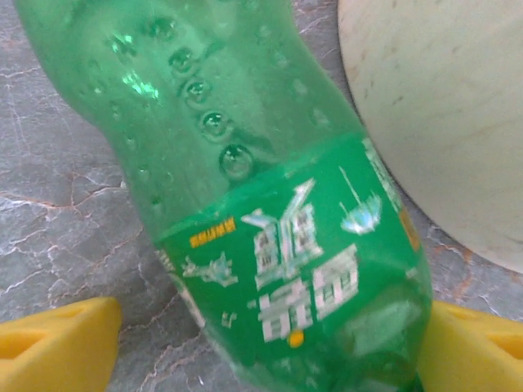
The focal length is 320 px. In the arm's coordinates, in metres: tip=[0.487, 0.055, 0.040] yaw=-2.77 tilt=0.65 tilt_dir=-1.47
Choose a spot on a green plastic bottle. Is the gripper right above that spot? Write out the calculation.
Green plastic bottle: at (270, 212)
Where the gripper would land: (266, 313)
Gap right in the picture ≈ -0.007 m
Gap up in the picture ≈ 0.025 m
Picture right, in the arm's axes = (cos(yaw), sin(yaw)) = (cos(-2.77), sin(-2.77)) = (-0.932, -0.363)
Picture up, in the arm's axes = (-sin(yaw), cos(yaw)) = (0.363, -0.932)
Move = gap right * picture right + gap up * picture up = -0.007 * (-0.932, -0.363) + 0.025 * (0.363, -0.932) = (0.016, -0.021) m
Target = tip + move = (0.487, 0.055) + (0.016, -0.021) = (0.503, 0.034) m
Length of the move = sqrt(0.016^2 + (-0.021)^2) = 0.026 m
Lined up (within 0.02 m)? 0.026 >= 0.02, so no
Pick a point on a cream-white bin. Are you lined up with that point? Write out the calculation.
Cream-white bin: at (441, 107)
Where the gripper would land: (266, 313)
Gap right in the picture ≈ 0.050 m
Gap up in the picture ≈ 0.060 m
Picture right, in the arm's axes = (cos(yaw), sin(yaw)) = (cos(-2.77), sin(-2.77)) = (-0.932, -0.363)
Picture up, in the arm's axes = (-sin(yaw), cos(yaw)) = (0.363, -0.932)
Move = gap right * picture right + gap up * picture up = 0.050 * (-0.932, -0.363) + 0.060 * (0.363, -0.932) = (-0.025, -0.074) m
Target = tip + move = (0.487, 0.055) + (-0.025, -0.074) = (0.462, -0.019) m
Length of the move = sqrt((-0.025)^2 + (-0.074)^2) = 0.078 m
Lined up (within 0.02 m)? 0.078 >= 0.02, so no
